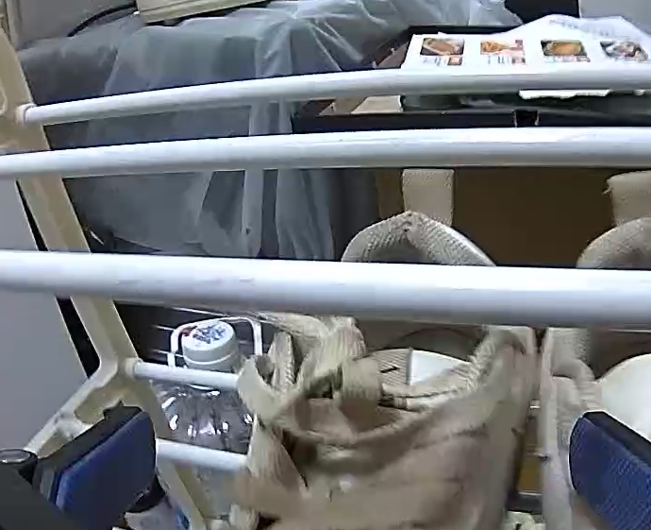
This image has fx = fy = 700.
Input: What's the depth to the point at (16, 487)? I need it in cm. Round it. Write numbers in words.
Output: Eight centimetres.
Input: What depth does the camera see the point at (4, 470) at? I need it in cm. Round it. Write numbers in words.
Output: Nine centimetres.
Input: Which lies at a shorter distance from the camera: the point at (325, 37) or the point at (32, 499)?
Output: The point at (32, 499).
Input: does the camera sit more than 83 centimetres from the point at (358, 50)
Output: No.
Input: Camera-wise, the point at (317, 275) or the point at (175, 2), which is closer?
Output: The point at (317, 275).
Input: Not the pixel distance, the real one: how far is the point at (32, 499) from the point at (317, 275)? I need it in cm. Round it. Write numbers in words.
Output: Seven centimetres.
